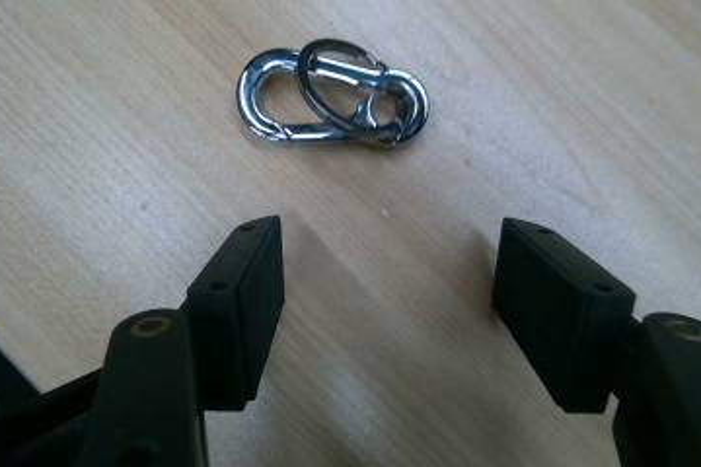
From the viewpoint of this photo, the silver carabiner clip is 11 cm away.
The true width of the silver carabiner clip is 3 cm.
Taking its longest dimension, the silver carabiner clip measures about 5 cm.
